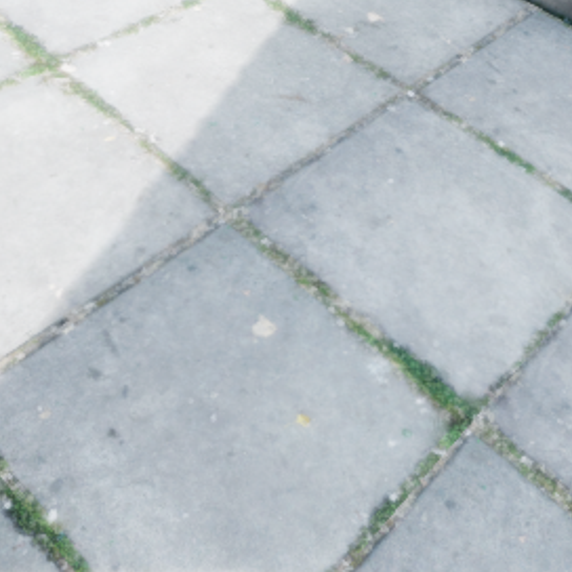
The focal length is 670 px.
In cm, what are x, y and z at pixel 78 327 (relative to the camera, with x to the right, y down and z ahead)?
(-59, 11, 193)

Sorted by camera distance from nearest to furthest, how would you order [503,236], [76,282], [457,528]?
[457,528], [76,282], [503,236]

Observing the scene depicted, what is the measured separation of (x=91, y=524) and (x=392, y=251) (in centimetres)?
121

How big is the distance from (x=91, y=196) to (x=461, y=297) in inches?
49.0

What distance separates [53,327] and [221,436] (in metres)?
0.58

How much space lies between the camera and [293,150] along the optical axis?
243 centimetres

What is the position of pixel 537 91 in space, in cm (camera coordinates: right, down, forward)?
(105, -82, 278)

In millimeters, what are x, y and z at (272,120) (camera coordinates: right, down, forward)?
(-52, -627, 2513)

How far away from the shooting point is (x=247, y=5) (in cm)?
293

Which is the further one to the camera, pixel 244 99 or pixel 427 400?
pixel 244 99

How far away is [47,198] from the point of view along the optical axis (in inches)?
86.1

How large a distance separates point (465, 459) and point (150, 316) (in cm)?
97

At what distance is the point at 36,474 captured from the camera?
1.69 m

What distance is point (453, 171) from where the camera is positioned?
8.06ft

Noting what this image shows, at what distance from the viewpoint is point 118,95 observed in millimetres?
2505

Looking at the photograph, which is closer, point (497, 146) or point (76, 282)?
point (76, 282)

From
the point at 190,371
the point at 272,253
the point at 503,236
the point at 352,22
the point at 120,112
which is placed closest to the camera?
the point at 190,371

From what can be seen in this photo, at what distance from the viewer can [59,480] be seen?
1.68 metres

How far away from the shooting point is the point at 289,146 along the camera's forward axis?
2.44 meters

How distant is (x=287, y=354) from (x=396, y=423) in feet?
1.18

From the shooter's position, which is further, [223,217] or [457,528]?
[223,217]

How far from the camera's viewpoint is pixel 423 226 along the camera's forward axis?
2288mm

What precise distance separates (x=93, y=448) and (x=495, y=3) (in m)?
2.70
